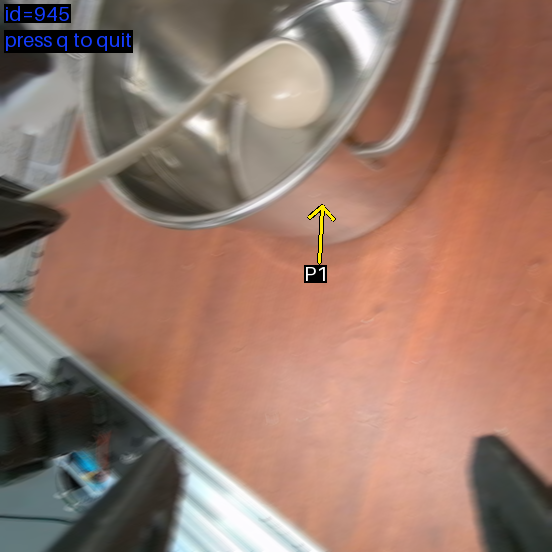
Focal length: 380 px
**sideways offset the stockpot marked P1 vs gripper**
Left: 0.3 inches.

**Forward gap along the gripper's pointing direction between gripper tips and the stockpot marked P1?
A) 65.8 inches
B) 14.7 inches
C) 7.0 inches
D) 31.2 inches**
C) 7.0 inches

